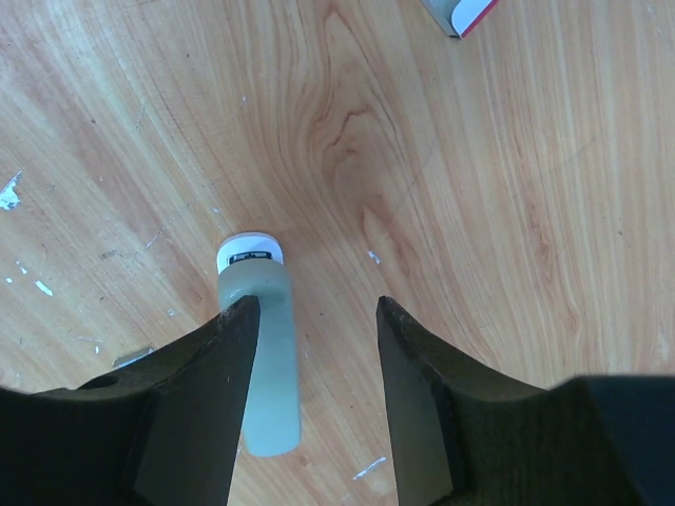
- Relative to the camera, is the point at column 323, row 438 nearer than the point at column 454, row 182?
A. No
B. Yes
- A
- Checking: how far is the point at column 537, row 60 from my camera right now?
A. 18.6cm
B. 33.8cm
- A
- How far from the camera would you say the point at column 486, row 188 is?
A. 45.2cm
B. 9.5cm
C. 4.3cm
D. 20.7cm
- D
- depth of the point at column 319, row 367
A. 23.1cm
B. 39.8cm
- A
